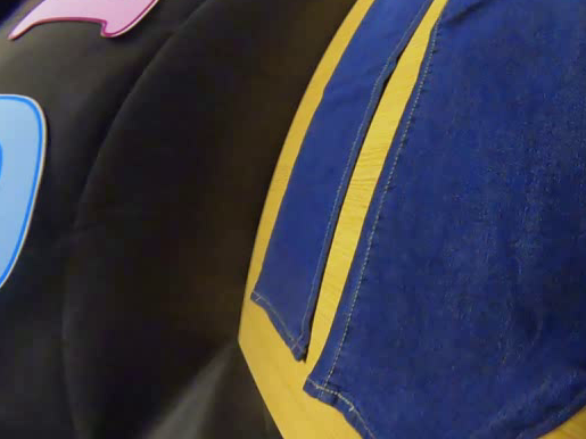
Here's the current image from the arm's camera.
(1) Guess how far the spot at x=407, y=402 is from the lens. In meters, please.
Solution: Approx. 0.147 meters
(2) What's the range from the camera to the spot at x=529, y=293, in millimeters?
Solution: Approx. 102 millimeters
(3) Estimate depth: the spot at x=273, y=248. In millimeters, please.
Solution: Approx. 463 millimeters
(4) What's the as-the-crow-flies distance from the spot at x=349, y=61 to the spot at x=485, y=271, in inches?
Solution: Approx. 14.6 inches
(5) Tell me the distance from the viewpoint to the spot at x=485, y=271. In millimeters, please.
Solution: Approx. 126 millimeters
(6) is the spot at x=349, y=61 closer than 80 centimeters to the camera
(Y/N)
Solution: Y
